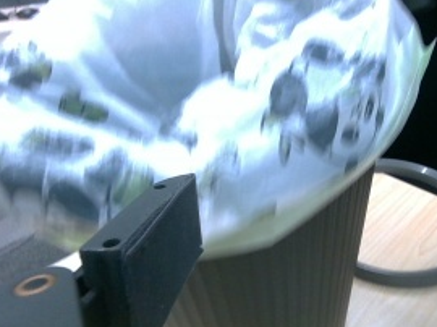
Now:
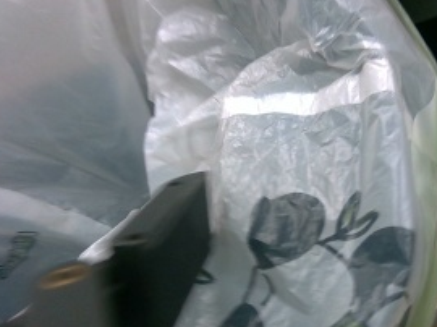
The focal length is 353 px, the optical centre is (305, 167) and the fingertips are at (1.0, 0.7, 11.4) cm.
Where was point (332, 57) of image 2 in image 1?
[358, 6]
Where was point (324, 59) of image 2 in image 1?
[353, 9]
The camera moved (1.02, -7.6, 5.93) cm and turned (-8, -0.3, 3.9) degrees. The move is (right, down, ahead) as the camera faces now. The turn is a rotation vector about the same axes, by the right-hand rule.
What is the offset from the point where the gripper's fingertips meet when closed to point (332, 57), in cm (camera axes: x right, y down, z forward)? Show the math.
Match in image 1: (358, 6)
Lens distortion: small
Corrected for the turn = (358, 6) rotated by (8, 0.3, -3.9) degrees = (350, -62)
Shift in y = -62 - 57 = -119 px
Pixels from centre = -62 - 167 = -229 px
Depth = (focal length * move down - pixels from centre * move ahead) / shift = (353 * (-7.6) - (-229) * 5.93) / (-119) = (-2682.8 - (-1357.97)) / (-119) = -1324.83 / (-119) = 11.1 cm
Right of the camera = (x - centre x) * depth / focal length = (332 - 305) * 11.1 / 353 = 0.8 cm
Down from the camera = (y - centre y) * depth / focal length = (57 - 167) * 11.1 / 353 = -3.5 cm
From the fingertips = (right, down, depth) - fingertips = (0.8, -3.5, 11.1) - (1.0, 0.7, 11.4) = (-0.2, -4.2, -0.3) cm
Would closing now pinch that exact spot? no
